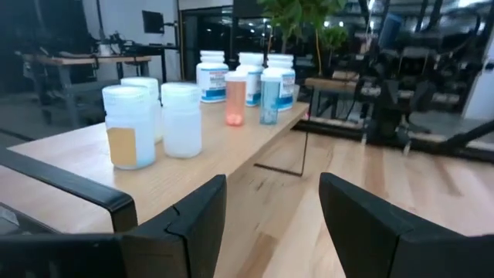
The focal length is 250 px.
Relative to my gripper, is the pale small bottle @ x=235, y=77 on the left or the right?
left
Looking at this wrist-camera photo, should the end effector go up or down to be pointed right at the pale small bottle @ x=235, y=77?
up
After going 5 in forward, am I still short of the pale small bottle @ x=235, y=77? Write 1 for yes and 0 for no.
1
